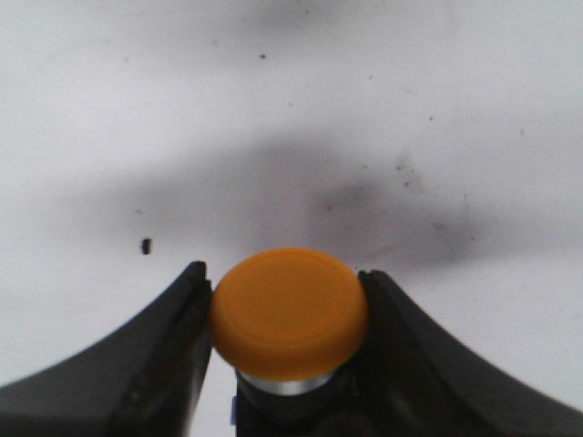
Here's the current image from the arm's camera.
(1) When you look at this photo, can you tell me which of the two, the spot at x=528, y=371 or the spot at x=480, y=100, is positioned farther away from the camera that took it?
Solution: spot at x=528, y=371
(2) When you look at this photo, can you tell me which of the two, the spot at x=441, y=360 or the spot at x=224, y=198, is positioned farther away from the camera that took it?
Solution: spot at x=224, y=198
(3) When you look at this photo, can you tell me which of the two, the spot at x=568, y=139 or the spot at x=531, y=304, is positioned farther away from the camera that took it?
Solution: spot at x=531, y=304
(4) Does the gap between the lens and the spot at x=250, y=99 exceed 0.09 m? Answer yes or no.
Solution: yes
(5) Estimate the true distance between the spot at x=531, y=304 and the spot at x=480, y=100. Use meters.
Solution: 0.083
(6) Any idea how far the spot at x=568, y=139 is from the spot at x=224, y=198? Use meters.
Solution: 0.117
